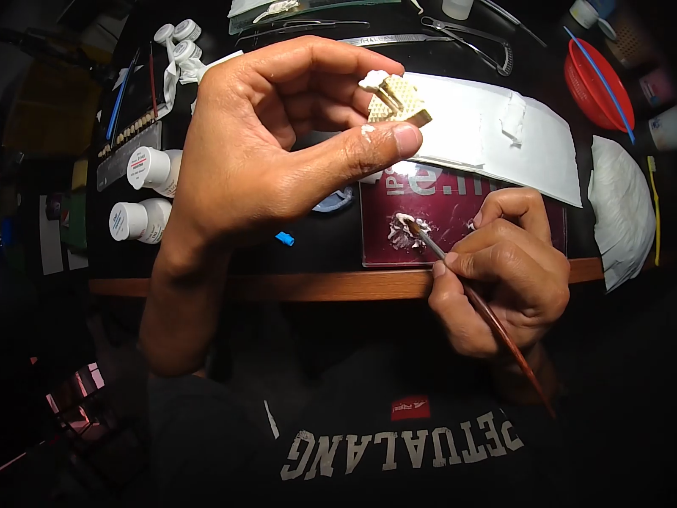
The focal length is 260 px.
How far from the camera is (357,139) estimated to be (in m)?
0.092

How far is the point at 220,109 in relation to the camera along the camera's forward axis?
0.283ft

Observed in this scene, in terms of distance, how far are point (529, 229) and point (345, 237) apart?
14.0 cm

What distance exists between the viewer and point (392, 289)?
8.08 inches

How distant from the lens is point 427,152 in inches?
7.02

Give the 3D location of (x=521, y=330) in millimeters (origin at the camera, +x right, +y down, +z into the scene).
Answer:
(109, 43, 120)

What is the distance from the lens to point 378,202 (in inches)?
7.87

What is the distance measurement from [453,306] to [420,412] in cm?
19.5

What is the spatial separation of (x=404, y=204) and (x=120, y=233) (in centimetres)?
24.8

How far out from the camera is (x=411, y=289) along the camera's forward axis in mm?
204

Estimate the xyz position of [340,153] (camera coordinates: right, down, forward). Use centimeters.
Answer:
(0.1, -3.7, 9.1)

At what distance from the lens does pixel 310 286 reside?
0.215 m

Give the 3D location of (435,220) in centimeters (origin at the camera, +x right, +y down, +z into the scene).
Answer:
(7.5, -2.6, 18.9)

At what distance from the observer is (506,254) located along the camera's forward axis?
0.373ft

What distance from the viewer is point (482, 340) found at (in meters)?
0.136
